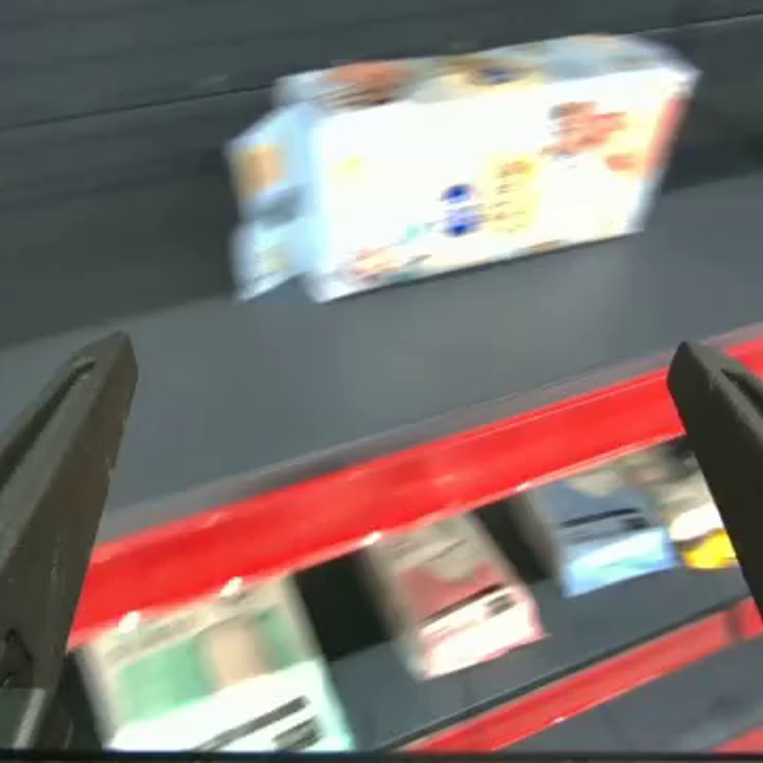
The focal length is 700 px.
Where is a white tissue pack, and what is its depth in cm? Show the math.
Position in the image: (463, 157)
Edge pixels: (450, 55), (476, 265)
Span in the image = sqrt((476 - 450)^2 + (265 - 55)^2) = 212 px
Actual span ≈ 10.9 cm
Depth = focal length * actual span / span in the image = 700 * 10.9 / 212 = 36.0 cm
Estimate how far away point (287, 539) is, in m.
0.313
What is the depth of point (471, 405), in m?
0.322
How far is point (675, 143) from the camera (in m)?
0.512
